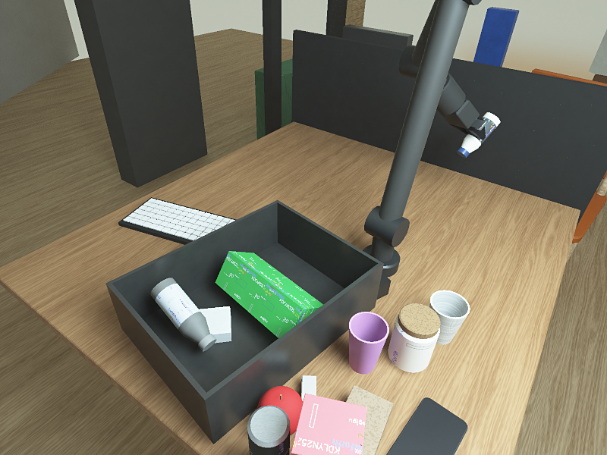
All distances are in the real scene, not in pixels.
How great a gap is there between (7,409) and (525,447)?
1.626 meters

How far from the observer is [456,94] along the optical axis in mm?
946

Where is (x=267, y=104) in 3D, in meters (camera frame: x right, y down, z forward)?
(-0.220, -0.753, 2.488)

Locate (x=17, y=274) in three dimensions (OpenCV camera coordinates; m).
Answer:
(-0.619, 0.103, 0.883)

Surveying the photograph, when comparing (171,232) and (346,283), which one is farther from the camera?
(171,232)

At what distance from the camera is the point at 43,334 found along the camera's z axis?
1.529 meters

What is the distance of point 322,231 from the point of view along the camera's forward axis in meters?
0.853

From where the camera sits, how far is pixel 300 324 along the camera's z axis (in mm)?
646

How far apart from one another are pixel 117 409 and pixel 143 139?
149.6 centimetres

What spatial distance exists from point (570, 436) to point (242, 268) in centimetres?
122.9

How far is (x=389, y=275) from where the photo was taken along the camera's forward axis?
0.911 metres

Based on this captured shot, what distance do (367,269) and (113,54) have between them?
1.828 m

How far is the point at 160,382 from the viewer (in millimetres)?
689

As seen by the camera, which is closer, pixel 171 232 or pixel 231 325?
pixel 231 325

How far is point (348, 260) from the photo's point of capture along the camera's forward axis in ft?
2.727

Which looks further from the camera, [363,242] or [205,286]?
[363,242]

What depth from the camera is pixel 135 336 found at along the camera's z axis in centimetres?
70.7

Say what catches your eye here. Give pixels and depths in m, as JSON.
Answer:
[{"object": "box", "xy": [265, 292], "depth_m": 0.746}, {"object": "jar", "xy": [413, 337], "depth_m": 0.669}, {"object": "bottle", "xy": [183, 312], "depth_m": 0.707}]
